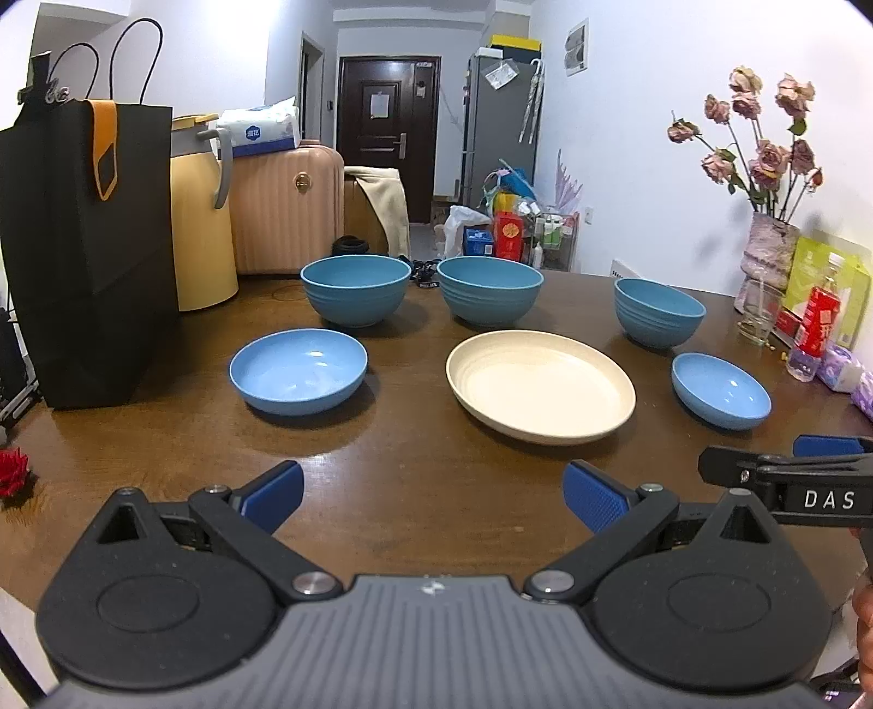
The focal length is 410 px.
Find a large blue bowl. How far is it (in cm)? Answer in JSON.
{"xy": [353, 291], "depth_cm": 49.0}
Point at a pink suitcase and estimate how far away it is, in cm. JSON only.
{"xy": [286, 198], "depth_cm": 65.0}
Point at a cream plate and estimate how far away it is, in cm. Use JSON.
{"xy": [540, 387], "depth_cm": 44.4}
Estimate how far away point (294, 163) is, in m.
0.620
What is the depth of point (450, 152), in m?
4.523
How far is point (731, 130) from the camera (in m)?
0.649
